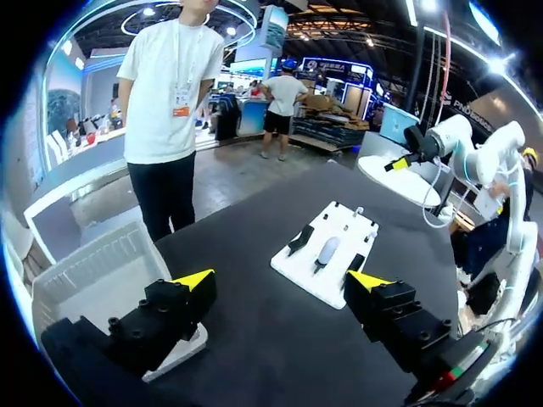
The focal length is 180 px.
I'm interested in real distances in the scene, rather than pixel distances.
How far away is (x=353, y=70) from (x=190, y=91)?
5654 mm

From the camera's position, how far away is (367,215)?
1.635 ft

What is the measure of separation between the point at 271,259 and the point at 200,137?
10.589ft

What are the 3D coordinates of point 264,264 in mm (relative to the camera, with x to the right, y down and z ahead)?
(-27, 101, 307)

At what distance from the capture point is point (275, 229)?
39.1 cm

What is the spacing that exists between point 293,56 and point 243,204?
6.759 metres

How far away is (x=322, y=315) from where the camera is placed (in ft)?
0.772

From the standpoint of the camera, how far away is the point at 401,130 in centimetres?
115.3

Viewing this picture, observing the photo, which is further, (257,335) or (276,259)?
(276,259)

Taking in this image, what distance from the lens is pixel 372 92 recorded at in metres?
3.924

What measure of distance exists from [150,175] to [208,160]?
1.912 meters

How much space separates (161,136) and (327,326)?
699mm

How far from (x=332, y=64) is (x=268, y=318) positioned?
6.313m

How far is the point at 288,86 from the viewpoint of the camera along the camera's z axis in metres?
1.887

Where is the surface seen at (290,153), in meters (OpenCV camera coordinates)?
(0.185, -0.928, 2.941)

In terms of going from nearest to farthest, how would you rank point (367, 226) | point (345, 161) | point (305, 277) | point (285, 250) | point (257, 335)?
point (257, 335), point (305, 277), point (285, 250), point (367, 226), point (345, 161)

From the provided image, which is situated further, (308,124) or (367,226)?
(308,124)

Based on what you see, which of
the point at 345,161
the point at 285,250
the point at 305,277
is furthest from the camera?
the point at 345,161

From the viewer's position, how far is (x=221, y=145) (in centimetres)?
281.4

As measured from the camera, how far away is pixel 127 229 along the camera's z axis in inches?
8.75

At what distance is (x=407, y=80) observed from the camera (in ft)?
11.001

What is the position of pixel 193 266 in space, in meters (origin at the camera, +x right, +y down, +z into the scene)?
(-0.148, 0.102, 0.271)

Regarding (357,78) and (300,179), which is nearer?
(300,179)
